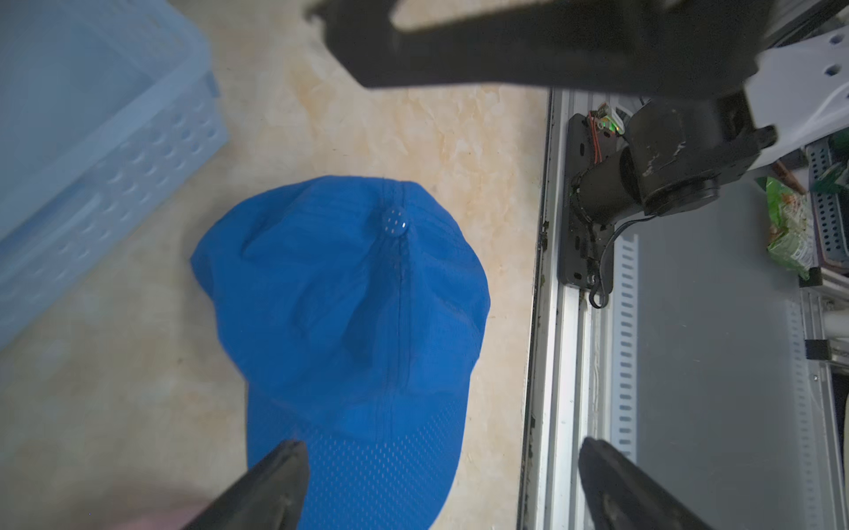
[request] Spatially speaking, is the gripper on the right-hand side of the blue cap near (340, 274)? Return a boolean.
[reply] True
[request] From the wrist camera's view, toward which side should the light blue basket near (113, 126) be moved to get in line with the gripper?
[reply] right
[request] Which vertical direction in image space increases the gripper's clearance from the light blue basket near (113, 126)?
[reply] down
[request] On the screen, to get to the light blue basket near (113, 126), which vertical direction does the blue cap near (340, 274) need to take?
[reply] up
